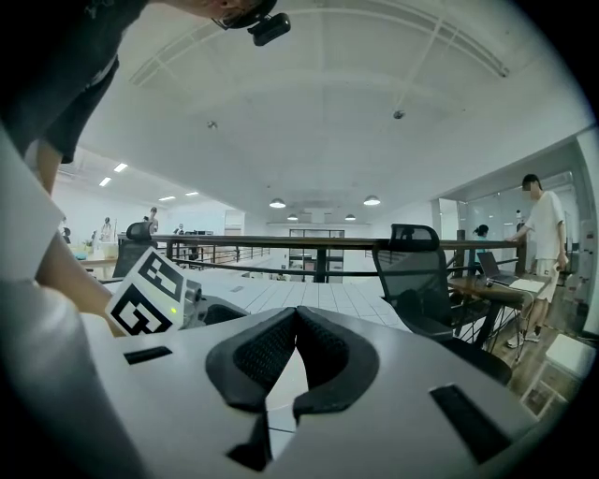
The depth at the black chair at pixel (420, 282) is 62 centimeters.
Between the dark railing at pixel (317, 244) and pixel (280, 182), the object deeper in the scene is pixel (280, 182).
Between pixel (269, 284) and pixel (389, 173), the one closer to the camera is pixel (269, 284).
The distance from the camera to pixel (347, 137) is 279 centimeters.
